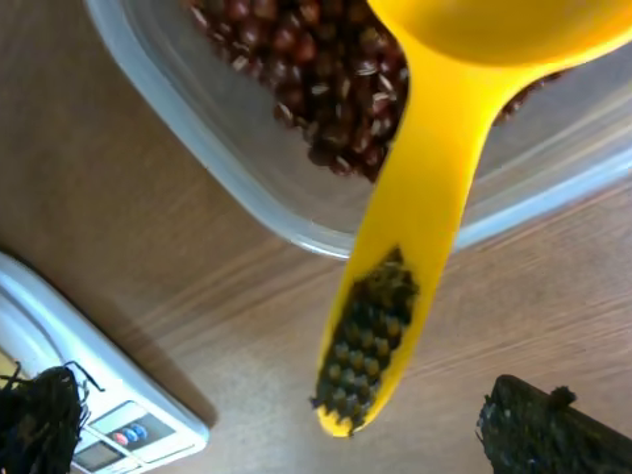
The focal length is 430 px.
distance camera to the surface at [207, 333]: 24 cm.
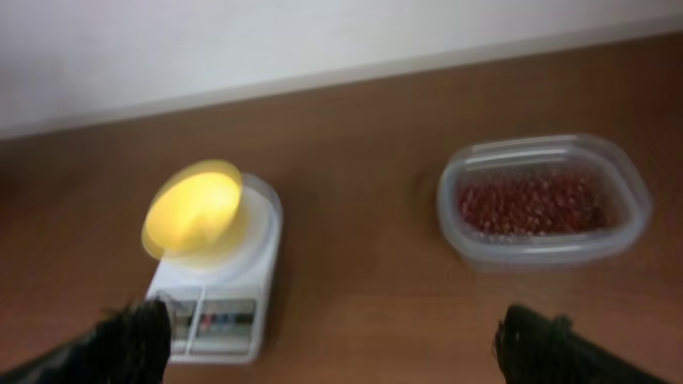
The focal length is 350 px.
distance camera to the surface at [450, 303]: 34 cm.
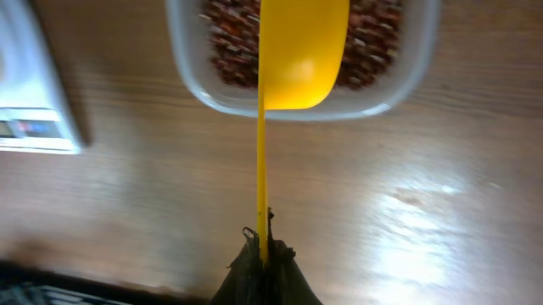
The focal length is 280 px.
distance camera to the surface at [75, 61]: 30 cm.
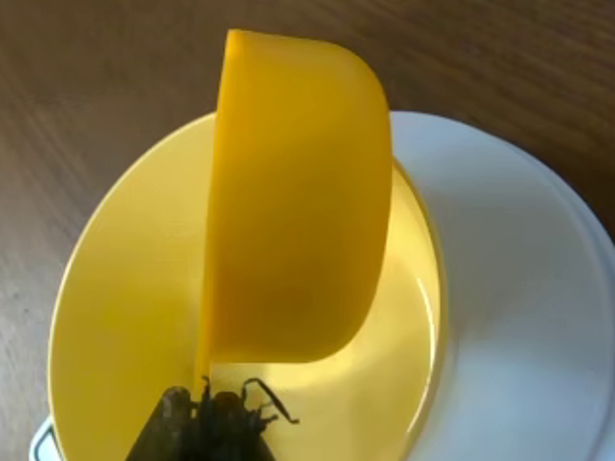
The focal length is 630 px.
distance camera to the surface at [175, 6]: 34 cm.
